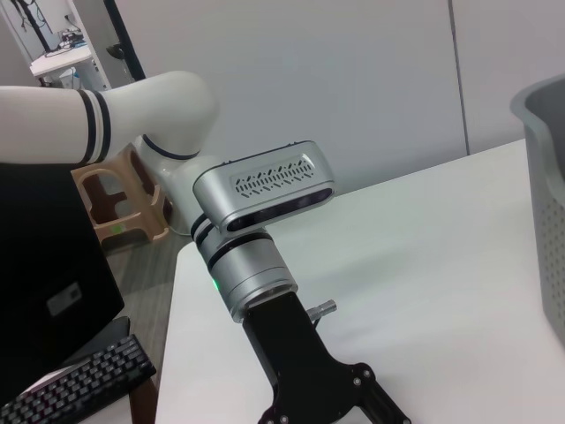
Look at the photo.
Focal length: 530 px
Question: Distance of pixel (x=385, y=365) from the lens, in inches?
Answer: It's about 18.0 in away.

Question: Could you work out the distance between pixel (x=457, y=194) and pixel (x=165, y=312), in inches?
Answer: About 52.2 in, straight-line.

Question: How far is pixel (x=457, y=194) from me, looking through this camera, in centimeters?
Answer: Pixel (x=457, y=194) sits about 64.8 cm away.

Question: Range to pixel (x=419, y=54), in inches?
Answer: It's roughly 26.4 in from the lens.

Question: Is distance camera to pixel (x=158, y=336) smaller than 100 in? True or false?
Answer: true

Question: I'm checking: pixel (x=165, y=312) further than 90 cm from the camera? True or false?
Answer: true

